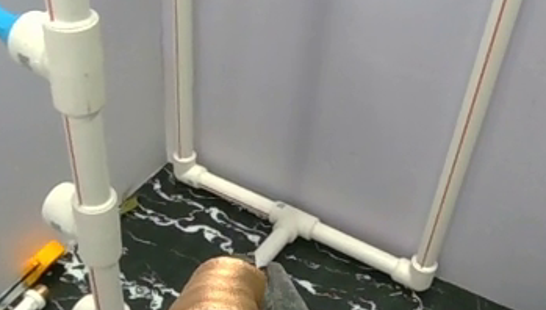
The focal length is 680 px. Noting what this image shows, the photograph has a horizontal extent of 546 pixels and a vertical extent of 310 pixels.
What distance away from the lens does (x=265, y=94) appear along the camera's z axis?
0.897 metres

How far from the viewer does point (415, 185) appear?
856 mm

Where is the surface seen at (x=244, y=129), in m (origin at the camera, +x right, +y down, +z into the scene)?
(-0.040, -0.035, 0.954)

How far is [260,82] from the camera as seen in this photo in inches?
35.01

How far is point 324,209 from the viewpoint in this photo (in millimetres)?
961

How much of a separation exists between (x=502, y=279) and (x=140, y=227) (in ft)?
1.621

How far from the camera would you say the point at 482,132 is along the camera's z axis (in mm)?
763

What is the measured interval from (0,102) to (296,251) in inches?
17.11

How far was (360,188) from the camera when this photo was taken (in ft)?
2.972

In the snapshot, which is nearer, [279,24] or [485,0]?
[485,0]

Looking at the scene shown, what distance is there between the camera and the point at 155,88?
95.1cm

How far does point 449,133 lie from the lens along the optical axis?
2.592 feet

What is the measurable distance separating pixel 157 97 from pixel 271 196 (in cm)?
21.9

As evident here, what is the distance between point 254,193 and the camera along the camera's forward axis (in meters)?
0.987

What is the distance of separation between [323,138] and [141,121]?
0.848 feet

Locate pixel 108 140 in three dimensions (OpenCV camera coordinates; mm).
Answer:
(-221, -19, 911)

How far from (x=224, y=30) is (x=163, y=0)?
0.289 ft

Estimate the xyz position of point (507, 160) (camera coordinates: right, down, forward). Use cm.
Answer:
(26.5, 0.7, 76.8)

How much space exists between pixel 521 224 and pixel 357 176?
0.214 metres
